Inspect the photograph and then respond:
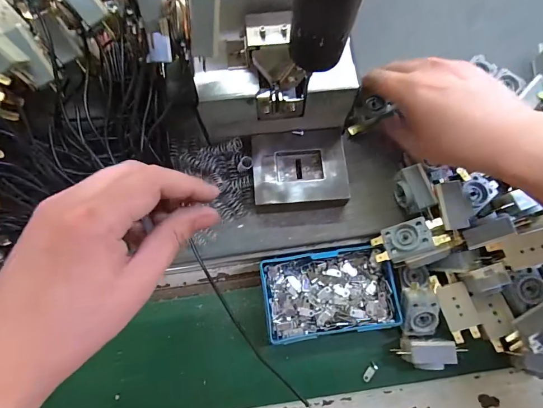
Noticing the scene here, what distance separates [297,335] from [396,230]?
0.123 m

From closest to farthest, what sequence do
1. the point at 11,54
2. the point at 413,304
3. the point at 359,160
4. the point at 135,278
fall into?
the point at 135,278
the point at 11,54
the point at 413,304
the point at 359,160

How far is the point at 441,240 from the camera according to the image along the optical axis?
11.00 inches

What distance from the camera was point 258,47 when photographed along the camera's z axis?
0.239m

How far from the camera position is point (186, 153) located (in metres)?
0.321

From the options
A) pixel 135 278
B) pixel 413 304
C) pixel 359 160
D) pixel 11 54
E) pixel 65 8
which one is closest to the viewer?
pixel 135 278

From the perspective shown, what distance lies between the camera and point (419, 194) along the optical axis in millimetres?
287

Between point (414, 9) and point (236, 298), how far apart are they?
35.7 cm

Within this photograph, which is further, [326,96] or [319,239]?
[319,239]

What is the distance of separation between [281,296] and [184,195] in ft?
0.515

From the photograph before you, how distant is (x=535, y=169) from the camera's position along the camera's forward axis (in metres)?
0.210

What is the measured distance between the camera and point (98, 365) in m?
0.298

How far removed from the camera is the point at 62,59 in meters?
0.259

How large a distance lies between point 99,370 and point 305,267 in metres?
0.200

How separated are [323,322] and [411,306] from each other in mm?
75

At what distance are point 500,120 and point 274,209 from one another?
0.563 feet

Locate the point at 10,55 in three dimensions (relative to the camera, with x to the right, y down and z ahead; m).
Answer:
(-0.156, -0.089, 0.206)

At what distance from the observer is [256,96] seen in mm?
256

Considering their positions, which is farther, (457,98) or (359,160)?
(359,160)

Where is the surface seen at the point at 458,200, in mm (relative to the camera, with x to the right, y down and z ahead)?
(146, -2, 269)

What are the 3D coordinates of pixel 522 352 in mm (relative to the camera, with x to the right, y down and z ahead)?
(207, 122, 283)

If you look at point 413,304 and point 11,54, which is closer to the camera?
point 11,54

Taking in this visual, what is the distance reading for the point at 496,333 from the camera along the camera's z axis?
0.957ft
